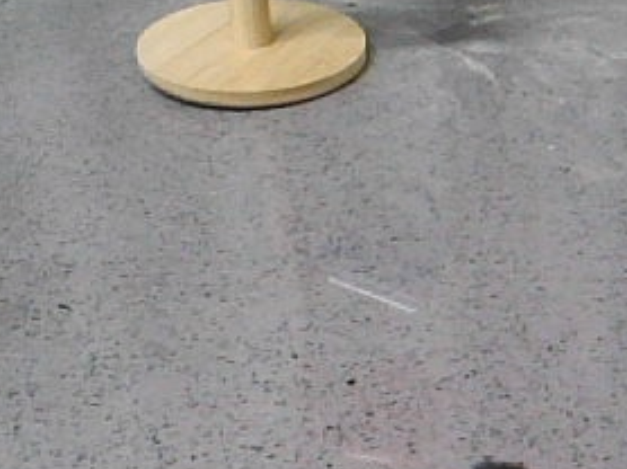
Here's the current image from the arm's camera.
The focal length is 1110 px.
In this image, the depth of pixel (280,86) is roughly 0.586 m.
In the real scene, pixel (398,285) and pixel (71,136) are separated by 0.218 m, point to point.
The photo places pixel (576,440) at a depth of 0.357 m.
